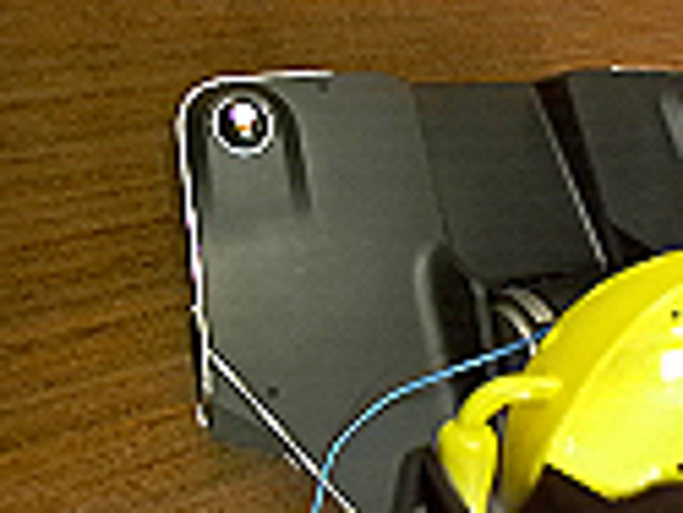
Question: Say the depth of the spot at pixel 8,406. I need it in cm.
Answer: 65.8 cm

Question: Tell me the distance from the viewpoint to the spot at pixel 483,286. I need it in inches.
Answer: 16.1 in

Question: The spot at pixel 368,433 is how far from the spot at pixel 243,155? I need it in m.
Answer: 0.262 m

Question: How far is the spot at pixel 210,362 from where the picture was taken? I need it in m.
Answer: 0.401 m

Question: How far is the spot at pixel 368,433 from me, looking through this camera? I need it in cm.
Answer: 39.9 cm

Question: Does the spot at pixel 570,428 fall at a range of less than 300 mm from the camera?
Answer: yes

